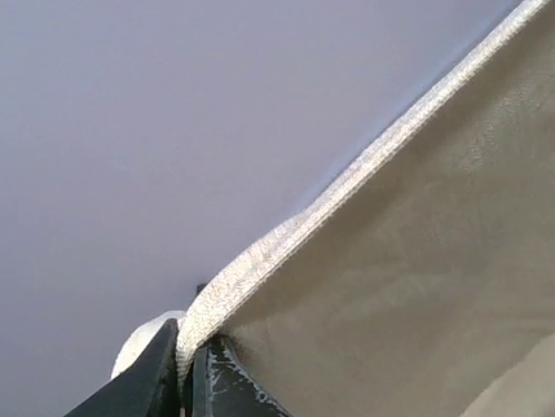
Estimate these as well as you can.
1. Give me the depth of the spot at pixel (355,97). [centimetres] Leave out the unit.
85.2
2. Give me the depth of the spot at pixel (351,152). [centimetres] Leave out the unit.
89.3
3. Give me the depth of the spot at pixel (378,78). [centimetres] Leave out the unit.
86.2
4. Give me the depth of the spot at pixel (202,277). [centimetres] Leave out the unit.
82.7
